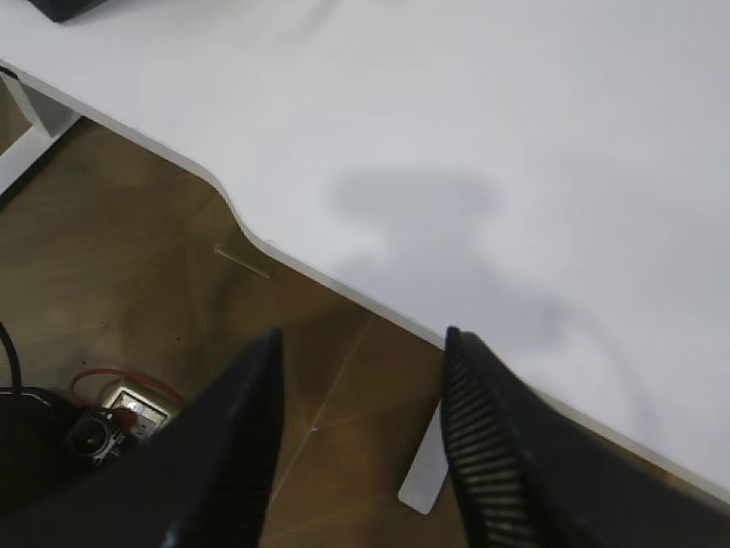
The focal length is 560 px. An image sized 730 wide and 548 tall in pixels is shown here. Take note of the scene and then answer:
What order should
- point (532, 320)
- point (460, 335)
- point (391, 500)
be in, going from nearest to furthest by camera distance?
point (460, 335) < point (532, 320) < point (391, 500)

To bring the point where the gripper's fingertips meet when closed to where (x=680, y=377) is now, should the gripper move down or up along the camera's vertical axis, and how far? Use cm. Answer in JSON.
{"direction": "down", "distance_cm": 4.9}

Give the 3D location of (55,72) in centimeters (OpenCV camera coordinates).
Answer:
(-20.4, -11.8, 36.9)

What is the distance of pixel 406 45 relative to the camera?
426 mm

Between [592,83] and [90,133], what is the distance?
117.6cm

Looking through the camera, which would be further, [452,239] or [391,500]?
[391,500]

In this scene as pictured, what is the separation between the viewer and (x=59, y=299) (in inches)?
43.88

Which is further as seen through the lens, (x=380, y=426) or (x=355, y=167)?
(x=380, y=426)

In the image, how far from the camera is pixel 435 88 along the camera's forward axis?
412 millimetres

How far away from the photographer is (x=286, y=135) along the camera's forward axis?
1.234 feet

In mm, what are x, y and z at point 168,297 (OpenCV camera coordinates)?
(-408, 90, 1150)

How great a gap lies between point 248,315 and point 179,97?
0.828 meters

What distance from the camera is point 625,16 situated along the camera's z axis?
472mm

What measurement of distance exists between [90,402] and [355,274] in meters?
0.905

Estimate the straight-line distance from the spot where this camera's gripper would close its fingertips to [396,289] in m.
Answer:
0.220

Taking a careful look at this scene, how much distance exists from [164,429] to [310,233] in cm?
26.9

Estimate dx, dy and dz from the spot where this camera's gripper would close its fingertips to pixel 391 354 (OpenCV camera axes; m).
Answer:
(0.052, 0.187, 1.056)

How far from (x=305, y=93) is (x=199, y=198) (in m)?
0.923

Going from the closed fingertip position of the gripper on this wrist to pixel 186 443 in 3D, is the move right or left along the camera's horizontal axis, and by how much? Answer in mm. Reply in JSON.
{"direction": "left", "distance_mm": 24}

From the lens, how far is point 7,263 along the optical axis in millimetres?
1129

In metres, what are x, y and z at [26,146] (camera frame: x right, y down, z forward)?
(-0.743, -0.232, 1.231)

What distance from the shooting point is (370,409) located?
1.123 meters

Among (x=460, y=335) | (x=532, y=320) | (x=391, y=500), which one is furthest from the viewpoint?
(x=391, y=500)

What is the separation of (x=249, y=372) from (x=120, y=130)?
1.063 ft

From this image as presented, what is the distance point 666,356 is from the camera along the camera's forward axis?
1.132ft

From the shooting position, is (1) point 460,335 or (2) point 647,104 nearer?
(1) point 460,335

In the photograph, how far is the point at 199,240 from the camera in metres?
1.211
